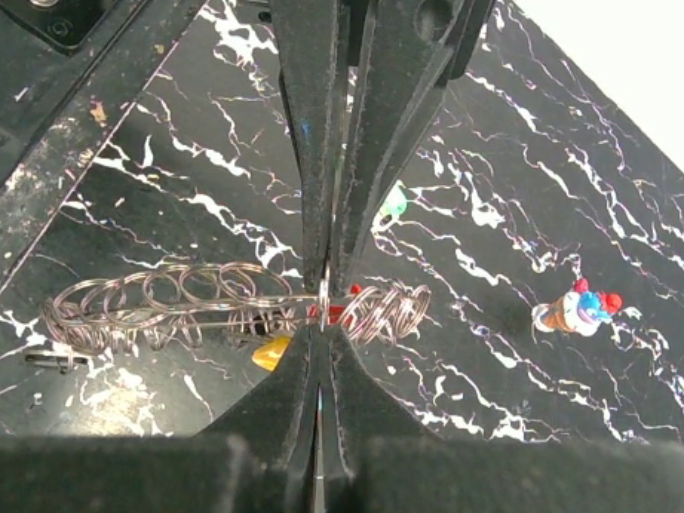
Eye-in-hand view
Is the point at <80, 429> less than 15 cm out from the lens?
No.
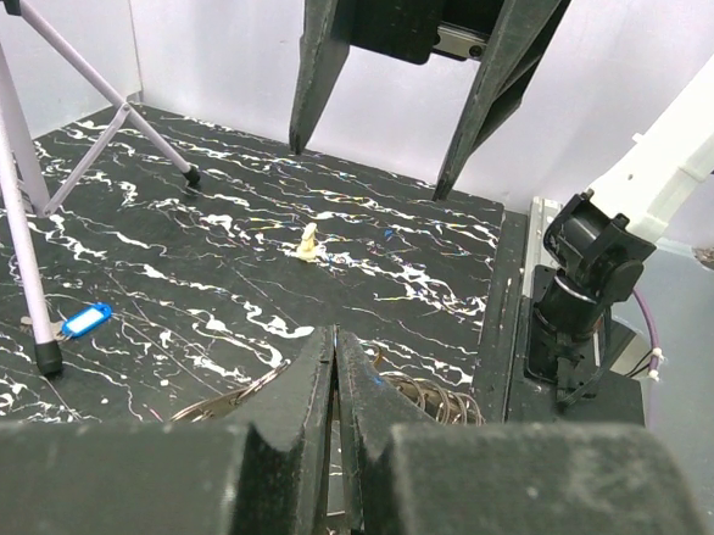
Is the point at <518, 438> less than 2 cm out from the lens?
No.
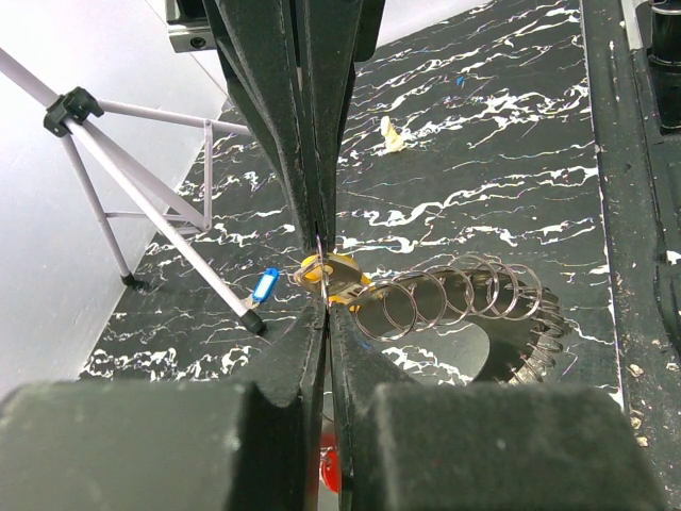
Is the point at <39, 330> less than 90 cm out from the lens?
Yes.
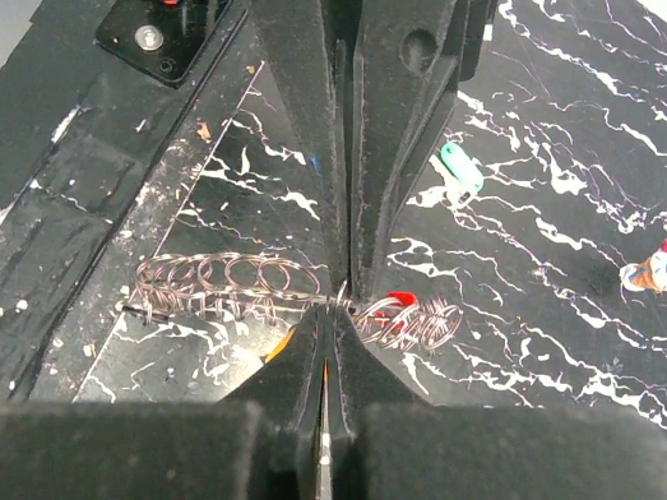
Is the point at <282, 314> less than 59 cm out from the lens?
Yes.
